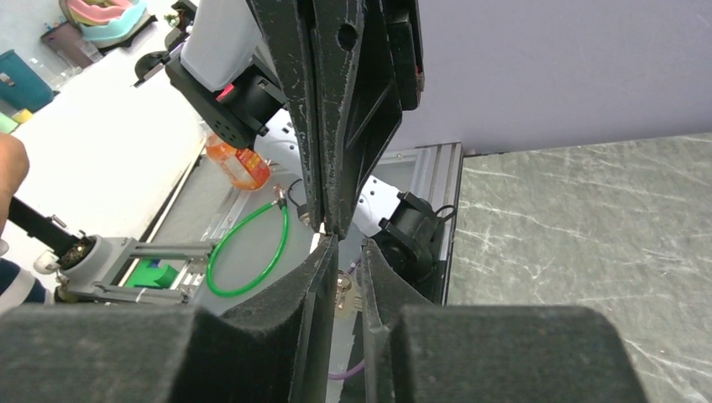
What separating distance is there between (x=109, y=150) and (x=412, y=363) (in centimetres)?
279.3

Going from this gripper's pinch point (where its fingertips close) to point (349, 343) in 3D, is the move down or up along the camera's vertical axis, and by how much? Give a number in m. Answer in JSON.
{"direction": "down", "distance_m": 0.194}

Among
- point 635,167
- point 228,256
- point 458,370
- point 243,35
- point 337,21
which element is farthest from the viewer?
point 228,256

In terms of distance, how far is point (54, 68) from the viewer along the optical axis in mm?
2270

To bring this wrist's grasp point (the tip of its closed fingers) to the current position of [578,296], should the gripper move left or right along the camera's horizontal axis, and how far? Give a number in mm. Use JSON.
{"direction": "right", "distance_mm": 285}

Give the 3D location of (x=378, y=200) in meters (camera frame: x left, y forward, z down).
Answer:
(-0.020, 0.474, 0.000)

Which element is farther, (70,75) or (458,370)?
(70,75)

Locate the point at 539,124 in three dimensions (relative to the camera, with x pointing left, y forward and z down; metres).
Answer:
(-0.320, 0.656, -0.136)

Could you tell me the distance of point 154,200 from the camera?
255.6 cm

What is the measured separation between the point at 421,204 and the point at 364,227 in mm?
83

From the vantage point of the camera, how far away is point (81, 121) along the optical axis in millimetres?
2172

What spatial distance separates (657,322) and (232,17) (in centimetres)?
55.4

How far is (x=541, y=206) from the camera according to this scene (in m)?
0.58

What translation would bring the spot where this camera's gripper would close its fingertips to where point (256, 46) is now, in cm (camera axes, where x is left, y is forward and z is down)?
(10.1, 21.6, -17.3)

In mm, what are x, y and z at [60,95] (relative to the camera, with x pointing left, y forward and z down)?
(1767, 2110, -613)

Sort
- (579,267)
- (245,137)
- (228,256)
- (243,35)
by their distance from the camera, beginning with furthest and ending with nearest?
(228,256) > (579,267) > (245,137) > (243,35)

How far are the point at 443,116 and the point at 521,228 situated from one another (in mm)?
263

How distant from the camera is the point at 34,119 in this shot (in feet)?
6.40

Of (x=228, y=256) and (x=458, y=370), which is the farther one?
(x=228, y=256)

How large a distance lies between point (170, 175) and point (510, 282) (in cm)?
277.1

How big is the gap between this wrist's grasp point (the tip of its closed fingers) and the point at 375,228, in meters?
0.32

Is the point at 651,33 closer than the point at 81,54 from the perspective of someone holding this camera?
Yes

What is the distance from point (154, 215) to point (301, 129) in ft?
9.09

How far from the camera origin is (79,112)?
2.17m

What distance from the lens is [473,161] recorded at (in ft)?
2.29

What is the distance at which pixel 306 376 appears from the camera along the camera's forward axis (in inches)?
2.79

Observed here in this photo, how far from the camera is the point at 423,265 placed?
531 mm
